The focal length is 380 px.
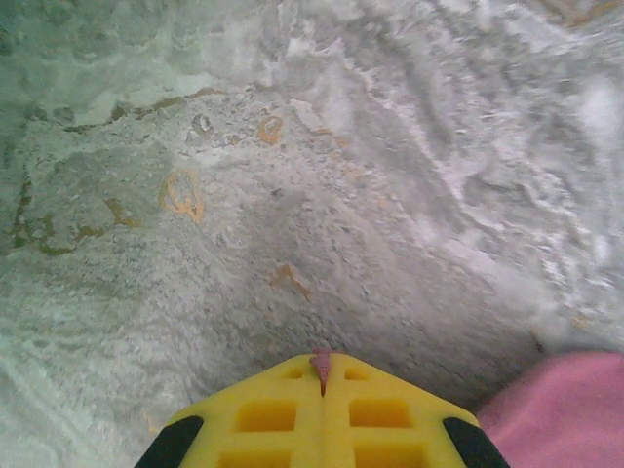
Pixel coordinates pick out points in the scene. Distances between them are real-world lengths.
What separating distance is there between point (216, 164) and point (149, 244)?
32 mm

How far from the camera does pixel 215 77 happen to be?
118mm

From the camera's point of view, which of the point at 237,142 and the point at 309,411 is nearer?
the point at 309,411

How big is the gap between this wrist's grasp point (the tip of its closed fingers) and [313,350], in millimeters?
30

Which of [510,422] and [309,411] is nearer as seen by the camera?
[309,411]

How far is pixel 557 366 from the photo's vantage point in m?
0.127

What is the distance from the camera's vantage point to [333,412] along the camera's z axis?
6.4 centimetres

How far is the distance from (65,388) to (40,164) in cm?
7.0

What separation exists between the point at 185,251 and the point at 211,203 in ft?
0.055

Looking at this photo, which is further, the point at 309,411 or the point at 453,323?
the point at 453,323

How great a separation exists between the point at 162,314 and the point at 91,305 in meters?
0.022

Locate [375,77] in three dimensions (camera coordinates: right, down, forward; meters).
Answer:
(0.019, -0.050, 0.121)

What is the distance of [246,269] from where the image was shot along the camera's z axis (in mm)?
121

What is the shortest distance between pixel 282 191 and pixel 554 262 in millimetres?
94

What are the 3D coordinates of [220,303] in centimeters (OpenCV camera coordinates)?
(-3.0, 2.2, 12.1)

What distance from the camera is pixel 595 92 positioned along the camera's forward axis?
0.127 meters

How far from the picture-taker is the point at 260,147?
4.71 inches

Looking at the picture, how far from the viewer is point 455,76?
123 mm

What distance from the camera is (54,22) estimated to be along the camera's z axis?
11.3 centimetres

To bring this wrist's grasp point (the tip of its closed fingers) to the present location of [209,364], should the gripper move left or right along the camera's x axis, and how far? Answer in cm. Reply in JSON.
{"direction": "left", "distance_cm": 3.6}

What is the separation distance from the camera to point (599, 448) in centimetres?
13.0

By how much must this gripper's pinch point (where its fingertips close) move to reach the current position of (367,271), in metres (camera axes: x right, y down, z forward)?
(0.015, -0.023, 0.031)

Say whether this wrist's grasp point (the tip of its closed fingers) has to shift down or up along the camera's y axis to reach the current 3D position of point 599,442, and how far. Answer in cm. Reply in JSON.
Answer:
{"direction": "down", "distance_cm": 3.6}

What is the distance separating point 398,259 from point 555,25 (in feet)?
0.306

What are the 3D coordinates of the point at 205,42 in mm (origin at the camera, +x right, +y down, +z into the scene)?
(-34, -59, 117)
